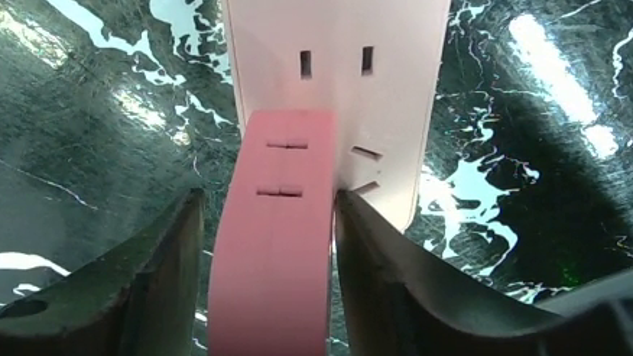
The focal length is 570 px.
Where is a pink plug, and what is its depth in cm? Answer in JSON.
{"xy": [269, 268], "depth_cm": 9.6}
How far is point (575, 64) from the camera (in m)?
0.154
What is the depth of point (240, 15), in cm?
10.8
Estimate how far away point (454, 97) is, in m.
0.162
